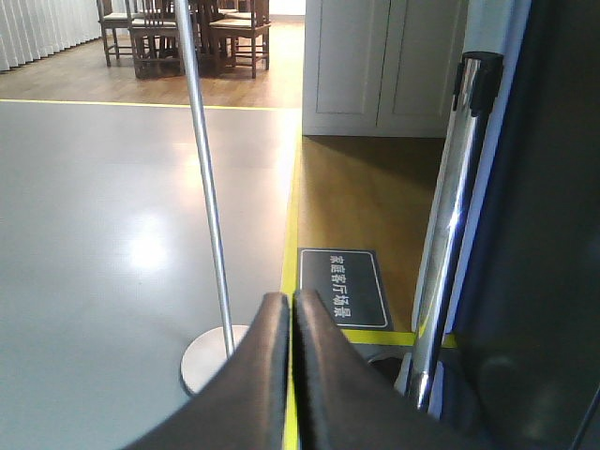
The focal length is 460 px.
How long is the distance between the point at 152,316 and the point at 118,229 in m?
0.661

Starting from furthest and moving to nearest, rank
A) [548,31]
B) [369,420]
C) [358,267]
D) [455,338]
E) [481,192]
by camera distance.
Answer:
[358,267] > [455,338] > [481,192] > [548,31] > [369,420]

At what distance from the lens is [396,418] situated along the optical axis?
0.211 ft

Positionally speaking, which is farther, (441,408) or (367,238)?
(367,238)

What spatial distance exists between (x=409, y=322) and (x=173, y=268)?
0.877 m

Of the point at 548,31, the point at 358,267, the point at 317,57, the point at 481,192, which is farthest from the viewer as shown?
the point at 317,57

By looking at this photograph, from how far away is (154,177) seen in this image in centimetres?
255.6

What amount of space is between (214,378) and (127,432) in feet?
4.061

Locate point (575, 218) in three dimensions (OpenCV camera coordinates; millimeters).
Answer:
(491, 23, 794)

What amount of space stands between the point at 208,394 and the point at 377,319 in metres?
1.506

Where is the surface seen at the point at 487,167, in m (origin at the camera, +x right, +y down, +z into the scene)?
(0.461, -0.087, 1.066)

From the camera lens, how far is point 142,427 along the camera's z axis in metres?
1.144

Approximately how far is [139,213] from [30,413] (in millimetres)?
1106

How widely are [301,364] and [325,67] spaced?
3044 mm

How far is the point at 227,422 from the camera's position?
0.064 metres

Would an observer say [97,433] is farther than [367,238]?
No

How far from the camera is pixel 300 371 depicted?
0.312 ft

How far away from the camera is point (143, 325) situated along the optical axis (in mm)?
1482

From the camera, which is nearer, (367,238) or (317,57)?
(367,238)

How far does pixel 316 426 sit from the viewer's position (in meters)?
0.066

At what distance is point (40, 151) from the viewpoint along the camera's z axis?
2.946m

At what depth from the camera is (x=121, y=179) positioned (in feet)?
8.350

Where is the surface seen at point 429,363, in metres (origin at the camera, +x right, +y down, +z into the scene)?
(0.334, 0.369, 1.087)
